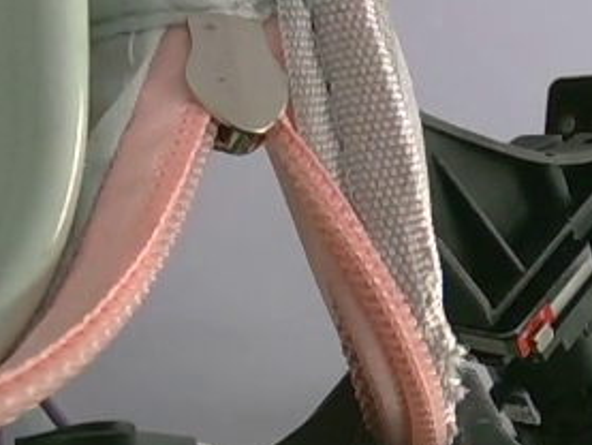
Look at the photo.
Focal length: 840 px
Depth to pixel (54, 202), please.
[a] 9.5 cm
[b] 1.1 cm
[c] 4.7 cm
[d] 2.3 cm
a
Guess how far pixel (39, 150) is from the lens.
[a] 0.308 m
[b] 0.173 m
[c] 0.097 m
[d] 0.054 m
c
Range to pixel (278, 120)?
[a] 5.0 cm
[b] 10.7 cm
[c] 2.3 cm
b
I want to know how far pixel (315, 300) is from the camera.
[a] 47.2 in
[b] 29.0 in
b
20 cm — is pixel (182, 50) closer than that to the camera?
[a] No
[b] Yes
b
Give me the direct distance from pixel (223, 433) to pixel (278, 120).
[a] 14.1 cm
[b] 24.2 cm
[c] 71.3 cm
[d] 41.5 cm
c
